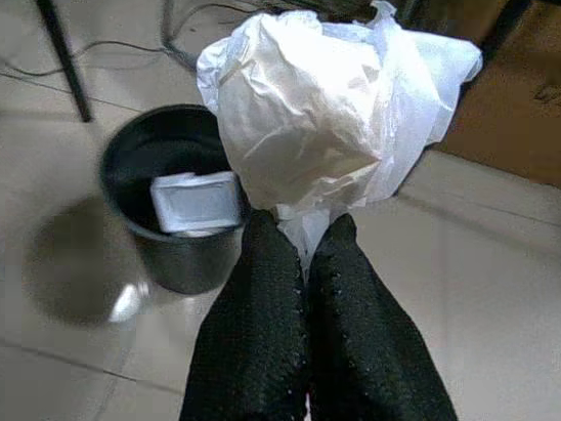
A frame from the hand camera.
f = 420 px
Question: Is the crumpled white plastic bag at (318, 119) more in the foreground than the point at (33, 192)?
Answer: yes

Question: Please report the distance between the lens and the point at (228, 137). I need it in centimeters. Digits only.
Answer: 8.3

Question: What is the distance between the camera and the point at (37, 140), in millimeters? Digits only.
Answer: 837

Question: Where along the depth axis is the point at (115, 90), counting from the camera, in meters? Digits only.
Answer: 0.938

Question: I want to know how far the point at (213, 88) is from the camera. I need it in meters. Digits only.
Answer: 0.084

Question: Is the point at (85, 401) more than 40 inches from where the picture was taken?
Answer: no

